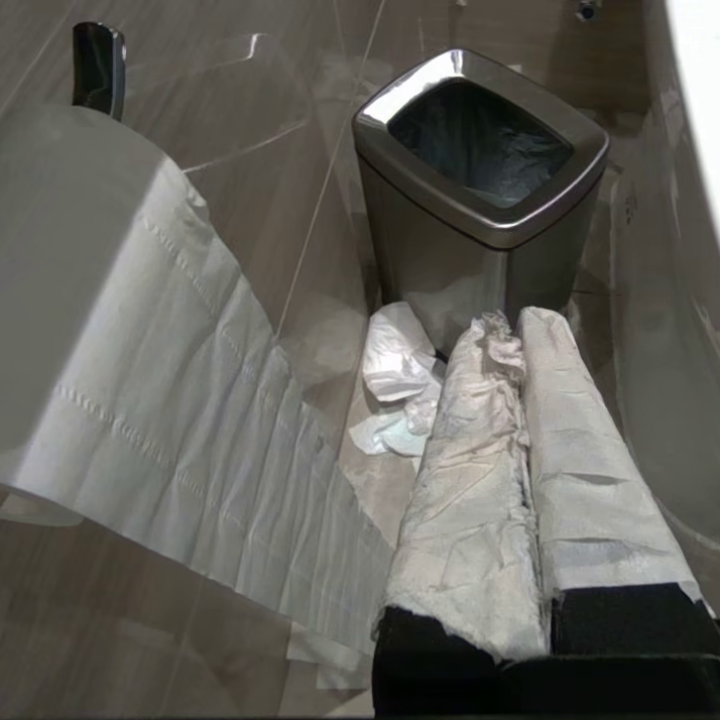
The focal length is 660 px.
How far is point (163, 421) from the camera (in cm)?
19.7
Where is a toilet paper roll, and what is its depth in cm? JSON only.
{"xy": [64, 371], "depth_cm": 15.6}
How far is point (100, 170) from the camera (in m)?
0.17
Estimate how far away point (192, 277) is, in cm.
20.9
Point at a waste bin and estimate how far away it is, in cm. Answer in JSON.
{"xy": [480, 152], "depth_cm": 72.9}
